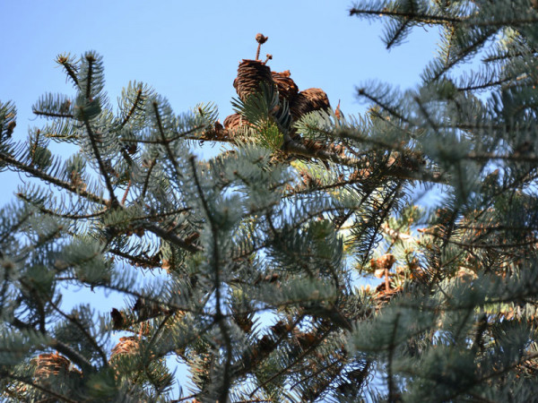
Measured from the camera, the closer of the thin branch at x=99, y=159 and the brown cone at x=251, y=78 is the thin branch.
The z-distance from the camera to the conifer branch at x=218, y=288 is 74.9 cm.
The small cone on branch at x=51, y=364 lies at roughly 95.0 cm from the camera.
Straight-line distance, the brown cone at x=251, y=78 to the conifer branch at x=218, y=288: 37.2 cm.
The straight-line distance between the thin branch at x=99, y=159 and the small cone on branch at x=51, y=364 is 24.1 cm.
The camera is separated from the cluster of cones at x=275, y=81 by 110.8 cm.
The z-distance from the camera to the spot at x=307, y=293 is 76.4 cm.
